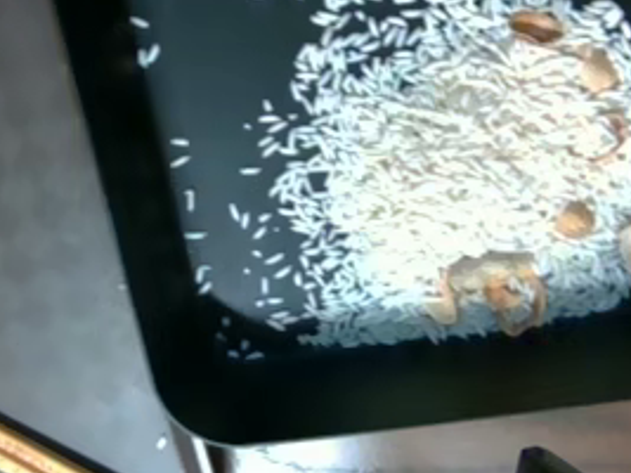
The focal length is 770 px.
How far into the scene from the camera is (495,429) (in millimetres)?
284

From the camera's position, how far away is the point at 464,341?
0.268 m

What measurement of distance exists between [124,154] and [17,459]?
13.4 centimetres

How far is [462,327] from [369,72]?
0.300 ft

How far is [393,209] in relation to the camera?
0.254 m

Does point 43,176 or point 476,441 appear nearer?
point 43,176

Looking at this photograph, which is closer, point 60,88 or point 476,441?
point 60,88

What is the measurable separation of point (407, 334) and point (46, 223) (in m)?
0.132

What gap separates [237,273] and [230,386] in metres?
0.040

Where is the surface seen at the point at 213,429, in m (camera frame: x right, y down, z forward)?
(-0.033, 0.062, 0.245)

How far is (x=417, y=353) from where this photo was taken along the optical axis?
0.883 feet

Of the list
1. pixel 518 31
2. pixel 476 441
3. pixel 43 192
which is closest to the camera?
pixel 518 31

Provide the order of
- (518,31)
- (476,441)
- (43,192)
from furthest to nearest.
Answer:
1. (476,441)
2. (43,192)
3. (518,31)

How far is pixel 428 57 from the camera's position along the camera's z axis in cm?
24.1

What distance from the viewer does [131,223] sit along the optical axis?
24.4 centimetres

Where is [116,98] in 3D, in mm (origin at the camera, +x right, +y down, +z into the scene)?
(-64, -44, 242)

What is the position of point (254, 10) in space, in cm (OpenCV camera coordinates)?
(-2.0, -7.1, 23.9)

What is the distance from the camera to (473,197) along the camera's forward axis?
25.0 cm

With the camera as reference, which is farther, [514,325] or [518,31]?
[514,325]

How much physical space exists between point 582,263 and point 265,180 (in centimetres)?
10.6

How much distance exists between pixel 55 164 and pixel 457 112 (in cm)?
13.4

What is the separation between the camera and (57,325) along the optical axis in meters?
0.273

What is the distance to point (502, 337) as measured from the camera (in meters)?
0.266
